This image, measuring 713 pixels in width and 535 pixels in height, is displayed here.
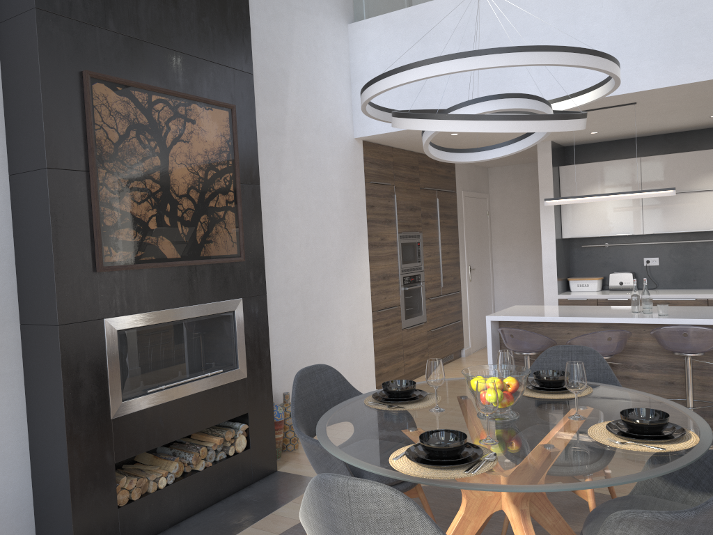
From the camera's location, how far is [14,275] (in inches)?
120

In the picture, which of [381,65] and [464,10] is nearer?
[464,10]

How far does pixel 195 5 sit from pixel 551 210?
4339mm

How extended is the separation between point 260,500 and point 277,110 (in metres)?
2.85

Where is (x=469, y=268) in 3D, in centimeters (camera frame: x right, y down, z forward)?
(148, 1, 810)

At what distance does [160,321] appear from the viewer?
11.1 feet

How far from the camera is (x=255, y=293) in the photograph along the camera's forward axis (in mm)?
4064

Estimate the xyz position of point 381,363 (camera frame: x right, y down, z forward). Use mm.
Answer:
(250, 944, 6086)

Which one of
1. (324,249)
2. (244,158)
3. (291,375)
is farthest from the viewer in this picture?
(324,249)

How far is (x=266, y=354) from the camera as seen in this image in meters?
4.14

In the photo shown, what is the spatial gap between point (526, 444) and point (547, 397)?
2.17 ft

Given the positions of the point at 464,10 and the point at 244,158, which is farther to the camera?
the point at 464,10

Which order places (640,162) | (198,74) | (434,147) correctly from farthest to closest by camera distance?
1. (640,162)
2. (198,74)
3. (434,147)

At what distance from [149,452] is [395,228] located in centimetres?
350

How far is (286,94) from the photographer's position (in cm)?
492

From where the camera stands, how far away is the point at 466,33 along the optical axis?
16.8ft

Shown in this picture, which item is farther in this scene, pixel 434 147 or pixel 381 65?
pixel 381 65

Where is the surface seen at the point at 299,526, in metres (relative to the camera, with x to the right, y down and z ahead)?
(-0.30, 1.39, 3.32)

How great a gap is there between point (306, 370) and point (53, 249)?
4.37ft

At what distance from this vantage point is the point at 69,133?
2964 mm

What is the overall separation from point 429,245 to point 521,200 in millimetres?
2184

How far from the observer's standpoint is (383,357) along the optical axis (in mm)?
6114

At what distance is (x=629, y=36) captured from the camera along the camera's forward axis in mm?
4482
